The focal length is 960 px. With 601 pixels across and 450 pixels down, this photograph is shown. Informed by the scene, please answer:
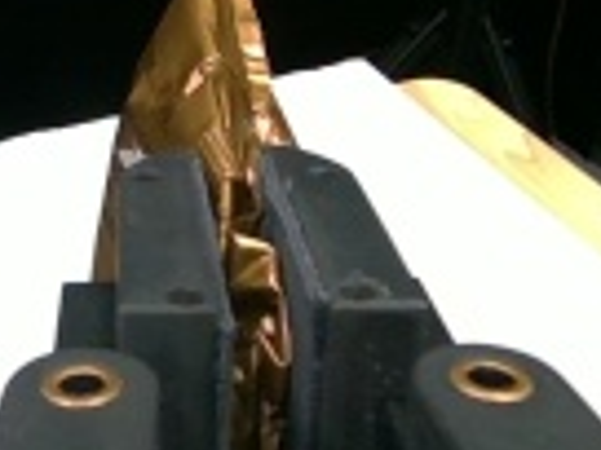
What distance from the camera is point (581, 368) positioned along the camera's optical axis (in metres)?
0.35

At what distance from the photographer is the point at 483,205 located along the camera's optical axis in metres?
0.42

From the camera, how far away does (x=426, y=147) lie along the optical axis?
45.2cm

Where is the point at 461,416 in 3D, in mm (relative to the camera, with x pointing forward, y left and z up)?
(68, -10, -13)

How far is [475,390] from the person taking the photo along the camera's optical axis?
0.07 metres

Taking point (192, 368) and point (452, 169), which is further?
point (452, 169)

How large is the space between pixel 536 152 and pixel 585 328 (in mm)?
134

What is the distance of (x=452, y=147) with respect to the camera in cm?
45.5

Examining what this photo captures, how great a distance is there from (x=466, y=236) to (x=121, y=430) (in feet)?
1.14

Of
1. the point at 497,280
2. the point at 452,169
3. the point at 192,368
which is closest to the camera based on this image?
the point at 192,368

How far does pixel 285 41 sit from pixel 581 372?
105.5cm

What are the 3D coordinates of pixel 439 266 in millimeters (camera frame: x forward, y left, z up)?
(384, -52, -16)

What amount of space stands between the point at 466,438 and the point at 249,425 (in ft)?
0.10

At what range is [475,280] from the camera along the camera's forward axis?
382mm

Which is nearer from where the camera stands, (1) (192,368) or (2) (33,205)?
(1) (192,368)

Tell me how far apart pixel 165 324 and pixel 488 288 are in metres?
0.31

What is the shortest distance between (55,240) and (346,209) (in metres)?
0.29

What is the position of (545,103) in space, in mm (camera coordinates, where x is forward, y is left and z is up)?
(1477, -353, 181)

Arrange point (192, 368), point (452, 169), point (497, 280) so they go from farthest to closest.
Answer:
point (452, 169), point (497, 280), point (192, 368)

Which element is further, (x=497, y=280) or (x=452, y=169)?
(x=452, y=169)

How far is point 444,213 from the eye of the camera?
413mm

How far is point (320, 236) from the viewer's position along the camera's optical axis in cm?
9.0

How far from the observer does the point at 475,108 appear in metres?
0.51
